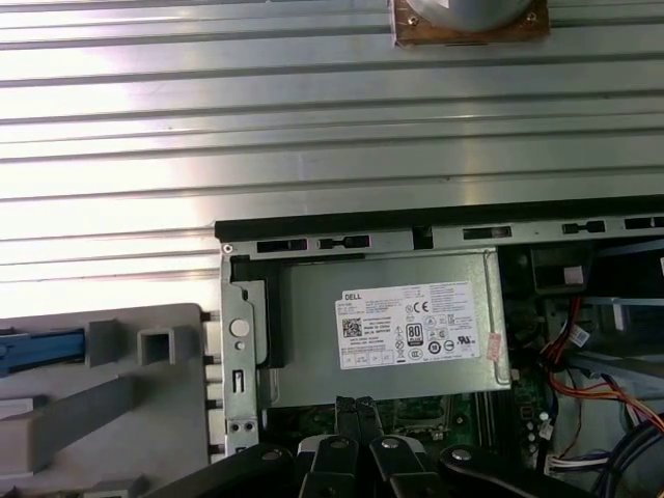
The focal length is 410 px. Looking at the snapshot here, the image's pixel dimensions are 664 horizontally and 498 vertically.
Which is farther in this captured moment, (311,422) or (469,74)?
(469,74)

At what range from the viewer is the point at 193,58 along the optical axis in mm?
406

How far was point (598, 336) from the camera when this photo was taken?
14.52 inches

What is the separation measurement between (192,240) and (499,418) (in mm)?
320

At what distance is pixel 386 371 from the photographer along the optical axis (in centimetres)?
22.3

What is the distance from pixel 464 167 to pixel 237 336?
0.288 m

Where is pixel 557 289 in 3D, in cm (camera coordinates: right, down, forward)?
(12.8, 2.1, 23.1)

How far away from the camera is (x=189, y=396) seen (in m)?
0.367

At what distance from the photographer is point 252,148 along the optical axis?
397 millimetres

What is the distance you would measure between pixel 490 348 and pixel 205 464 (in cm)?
27.5

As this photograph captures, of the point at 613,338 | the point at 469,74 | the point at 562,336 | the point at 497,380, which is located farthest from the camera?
the point at 469,74

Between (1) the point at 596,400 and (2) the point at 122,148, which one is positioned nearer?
(1) the point at 596,400

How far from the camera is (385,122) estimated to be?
402 millimetres

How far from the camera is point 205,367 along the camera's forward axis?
0.374 meters

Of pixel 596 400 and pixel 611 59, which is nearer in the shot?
pixel 596 400

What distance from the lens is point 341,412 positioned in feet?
0.490

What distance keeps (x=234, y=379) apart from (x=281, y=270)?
6.1 cm

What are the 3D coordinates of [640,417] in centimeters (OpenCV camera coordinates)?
(25.3, 13.4, 33.2)

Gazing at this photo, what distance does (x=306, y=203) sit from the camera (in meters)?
0.393

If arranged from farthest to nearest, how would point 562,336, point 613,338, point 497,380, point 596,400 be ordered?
point 613,338
point 596,400
point 562,336
point 497,380

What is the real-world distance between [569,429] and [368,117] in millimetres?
334

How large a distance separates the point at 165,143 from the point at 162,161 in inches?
0.70

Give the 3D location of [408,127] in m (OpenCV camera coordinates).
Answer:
(0.075, -0.124, 0.402)
